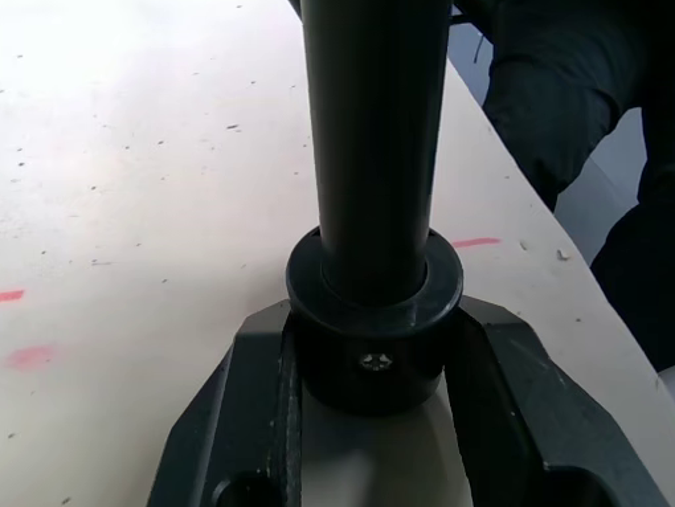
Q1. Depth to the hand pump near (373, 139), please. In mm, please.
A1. I'd say 63 millimeters.

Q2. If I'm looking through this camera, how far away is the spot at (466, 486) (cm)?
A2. Approximately 8.9 centimeters.

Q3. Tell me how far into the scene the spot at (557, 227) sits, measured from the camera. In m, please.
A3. Around 0.127 meters.

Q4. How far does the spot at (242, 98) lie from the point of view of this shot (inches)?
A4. Estimated at 6.3 inches.

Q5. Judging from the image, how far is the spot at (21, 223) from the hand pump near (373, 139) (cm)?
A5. I'd say 10.4 centimeters.

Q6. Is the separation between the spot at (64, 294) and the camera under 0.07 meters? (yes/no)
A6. No.

